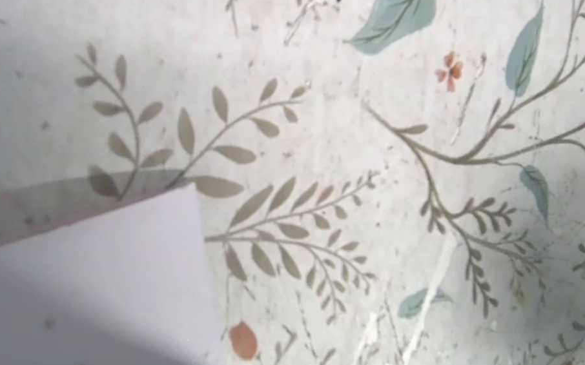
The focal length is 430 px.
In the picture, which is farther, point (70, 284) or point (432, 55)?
point (432, 55)

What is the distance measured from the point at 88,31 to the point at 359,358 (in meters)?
0.102

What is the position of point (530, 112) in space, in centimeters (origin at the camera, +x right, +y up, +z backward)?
(7.8, 2.2, -16.4)

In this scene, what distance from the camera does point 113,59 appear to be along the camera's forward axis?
0.253 feet

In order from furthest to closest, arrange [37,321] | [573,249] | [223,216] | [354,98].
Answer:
[573,249] → [354,98] → [223,216] → [37,321]

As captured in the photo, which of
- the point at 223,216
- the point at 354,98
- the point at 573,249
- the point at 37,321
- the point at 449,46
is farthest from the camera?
the point at 573,249

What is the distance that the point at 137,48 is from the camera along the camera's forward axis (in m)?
0.080

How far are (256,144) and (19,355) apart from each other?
0.198 feet

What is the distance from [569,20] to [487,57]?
4.9 cm

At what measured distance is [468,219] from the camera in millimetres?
148

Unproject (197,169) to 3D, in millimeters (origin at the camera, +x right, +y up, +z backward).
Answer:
(-20, 2, -89)

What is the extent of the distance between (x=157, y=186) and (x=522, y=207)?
0.133 meters

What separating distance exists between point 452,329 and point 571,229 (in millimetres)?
73

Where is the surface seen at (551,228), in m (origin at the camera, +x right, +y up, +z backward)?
(0.092, -0.016, -0.178)

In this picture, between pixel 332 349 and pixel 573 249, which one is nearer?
pixel 332 349

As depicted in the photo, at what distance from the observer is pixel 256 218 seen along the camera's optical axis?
0.326 feet

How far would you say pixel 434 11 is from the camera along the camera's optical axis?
0.130 m

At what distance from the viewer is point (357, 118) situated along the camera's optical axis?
0.379ft

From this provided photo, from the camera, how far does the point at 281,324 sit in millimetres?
106

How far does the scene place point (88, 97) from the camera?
7.5cm

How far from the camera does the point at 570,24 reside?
175 mm

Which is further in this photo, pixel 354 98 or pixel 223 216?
pixel 354 98

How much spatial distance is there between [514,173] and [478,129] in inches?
1.00
